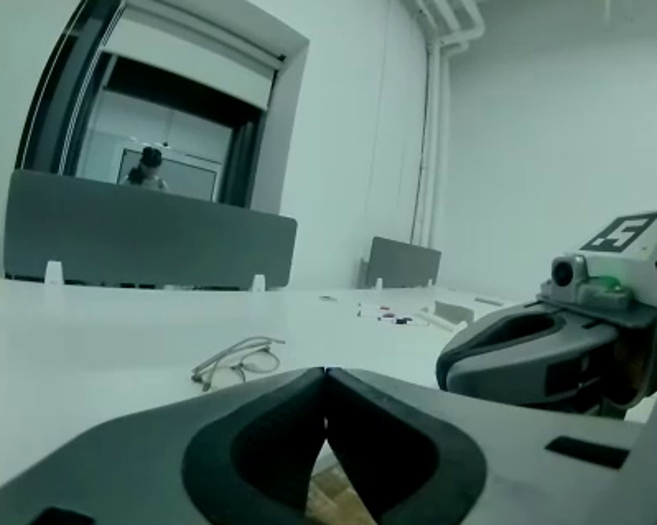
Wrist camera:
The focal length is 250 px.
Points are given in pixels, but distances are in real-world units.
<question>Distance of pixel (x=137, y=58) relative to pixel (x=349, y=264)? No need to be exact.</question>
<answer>4 feet.</answer>
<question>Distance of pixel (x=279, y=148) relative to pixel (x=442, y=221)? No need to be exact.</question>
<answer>4 feet.</answer>
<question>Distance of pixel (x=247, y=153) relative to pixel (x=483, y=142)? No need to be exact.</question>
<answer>6 feet.</answer>
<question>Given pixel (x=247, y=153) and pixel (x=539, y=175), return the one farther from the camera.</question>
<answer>Pixel (x=539, y=175).</answer>
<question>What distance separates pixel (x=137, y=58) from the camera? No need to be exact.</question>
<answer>2 feet.</answer>
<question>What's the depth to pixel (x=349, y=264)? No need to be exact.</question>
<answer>4 feet.</answer>
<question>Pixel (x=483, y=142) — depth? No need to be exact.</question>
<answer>5 feet.</answer>
